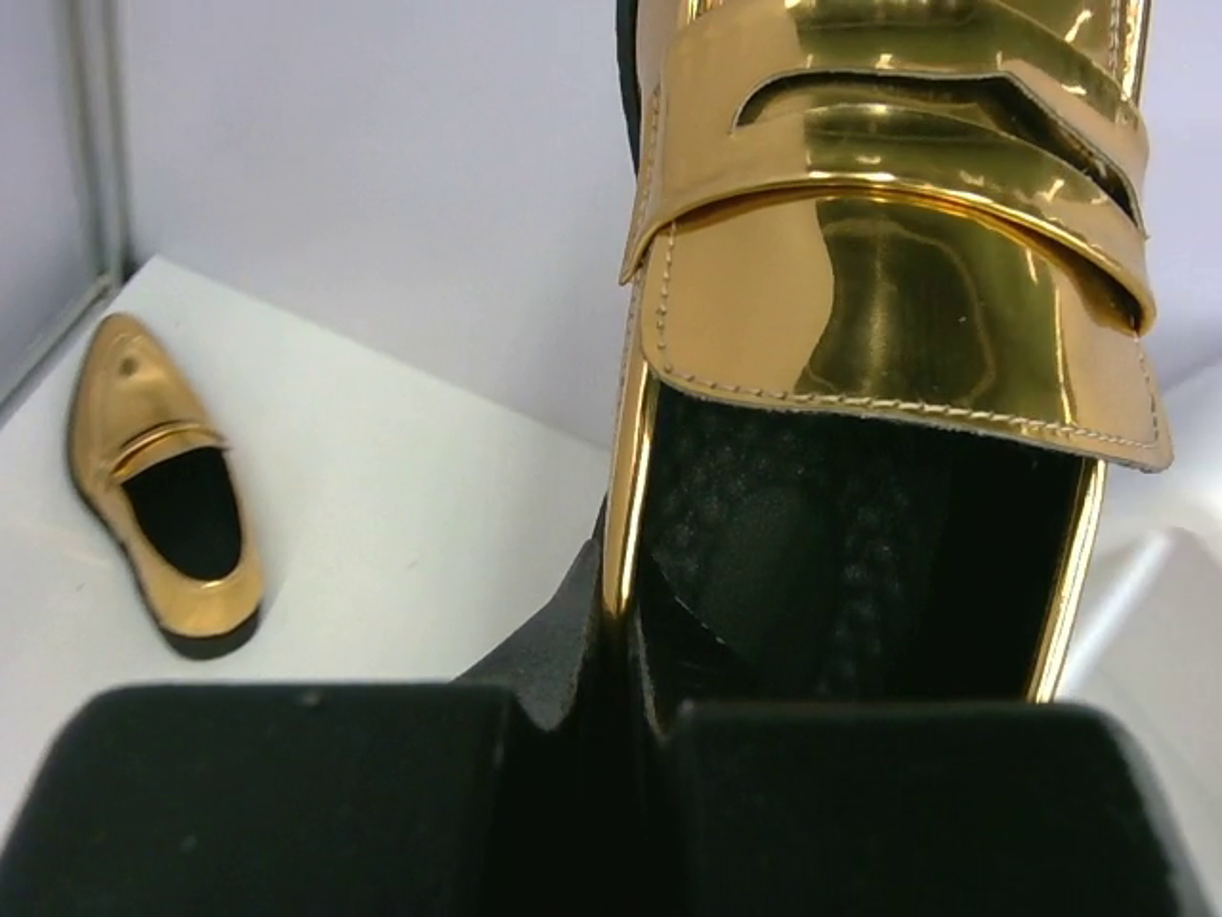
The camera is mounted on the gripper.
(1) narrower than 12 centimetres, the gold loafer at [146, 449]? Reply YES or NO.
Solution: YES
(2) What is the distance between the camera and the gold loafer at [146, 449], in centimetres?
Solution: 53.0 centimetres
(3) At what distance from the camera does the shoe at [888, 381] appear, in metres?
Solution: 0.088 metres
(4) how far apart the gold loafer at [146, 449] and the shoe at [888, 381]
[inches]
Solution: 22.7 inches
